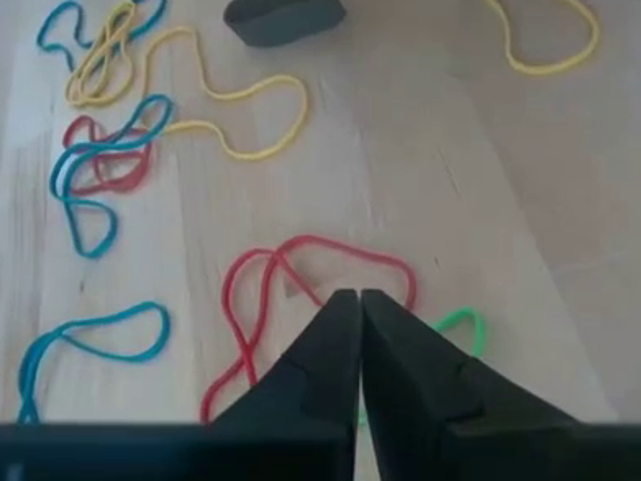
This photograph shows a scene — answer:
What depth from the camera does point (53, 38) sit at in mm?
377

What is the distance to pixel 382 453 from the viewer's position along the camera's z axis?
0.09 m

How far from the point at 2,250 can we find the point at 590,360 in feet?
1.00

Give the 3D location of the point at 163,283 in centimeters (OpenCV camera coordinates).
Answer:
(-7.3, 2.0, 24.4)

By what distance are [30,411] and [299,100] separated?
0.638 feet

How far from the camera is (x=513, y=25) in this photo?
0.711ft

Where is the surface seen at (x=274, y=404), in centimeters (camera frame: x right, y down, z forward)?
(-0.5, 1.9, 6.2)

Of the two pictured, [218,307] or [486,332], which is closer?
[486,332]

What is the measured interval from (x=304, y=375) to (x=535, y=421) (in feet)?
0.09

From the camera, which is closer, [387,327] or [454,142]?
[387,327]

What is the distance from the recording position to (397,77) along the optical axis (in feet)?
0.76

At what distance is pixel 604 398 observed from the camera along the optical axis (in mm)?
156

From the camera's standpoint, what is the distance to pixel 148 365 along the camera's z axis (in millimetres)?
230

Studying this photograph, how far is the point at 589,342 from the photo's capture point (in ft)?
0.53

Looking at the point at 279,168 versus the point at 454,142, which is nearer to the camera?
the point at 454,142

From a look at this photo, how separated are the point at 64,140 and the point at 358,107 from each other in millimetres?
193

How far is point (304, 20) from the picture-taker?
0.26 m

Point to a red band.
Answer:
(313, 293)
